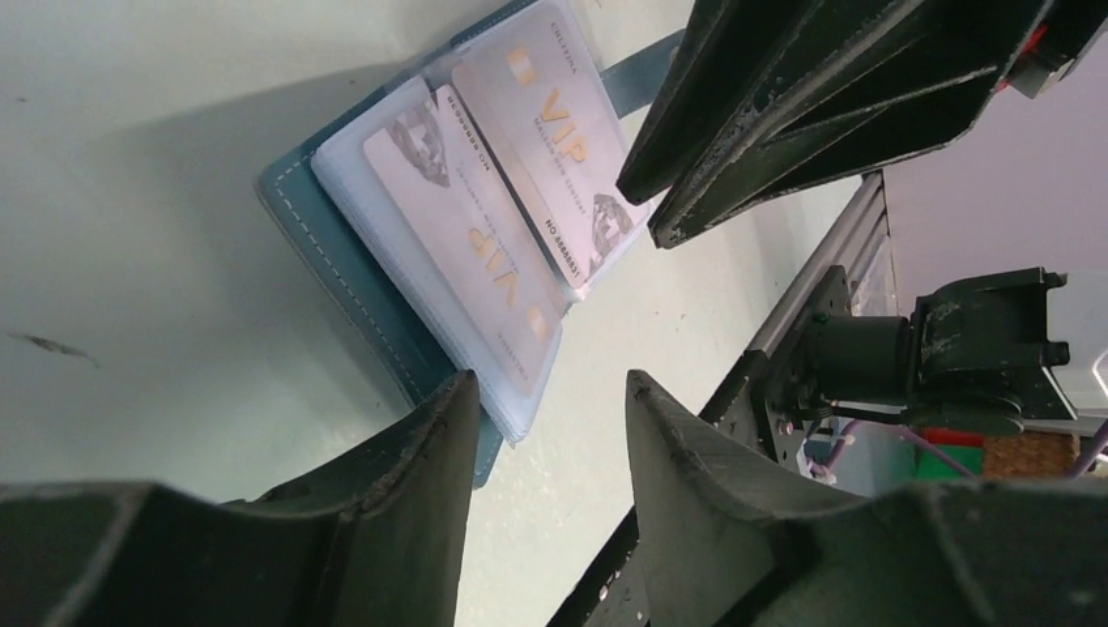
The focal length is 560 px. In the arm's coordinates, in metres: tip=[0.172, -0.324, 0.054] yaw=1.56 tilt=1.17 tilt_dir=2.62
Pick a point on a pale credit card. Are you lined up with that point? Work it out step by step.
Pale credit card: at (429, 157)
Spot straight below the gripper: (501, 380)
Error right in the picture ≈ -0.021 m
Error up in the picture ≈ 0.062 m
Picture right, in the arm's axes = (cos(yaw), sin(yaw)) = (cos(1.56), sin(1.56)) = (0.011, 1.000)
Picture up, in the arm's axes = (-sin(yaw), cos(yaw)) = (-1.000, 0.011)
Move = error right × picture right + error up × picture up = -0.021 × (0.011, 1.000) + 0.062 × (-1.000, 0.011) = (-0.062, -0.020) m
Target = tip + move = (0.172, -0.324) + (-0.062, -0.020) = (0.110, -0.344) m
Distance to move = √((-0.062)² + (-0.020)²) = 0.065 m
Lined up (within 0.02 m)? 0.065 ≥ 0.02, so no
